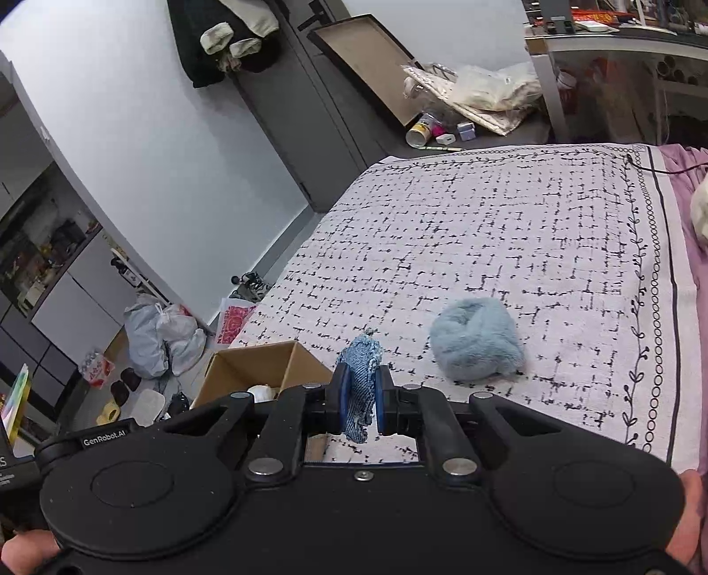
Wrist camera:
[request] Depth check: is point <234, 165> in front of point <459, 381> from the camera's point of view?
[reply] No
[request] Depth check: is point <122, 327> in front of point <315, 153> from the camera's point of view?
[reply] No
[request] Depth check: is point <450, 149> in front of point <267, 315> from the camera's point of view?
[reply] No
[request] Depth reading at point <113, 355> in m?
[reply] Close to 1.87m.
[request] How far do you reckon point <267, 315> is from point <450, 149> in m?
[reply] About 0.58m, straight-line.
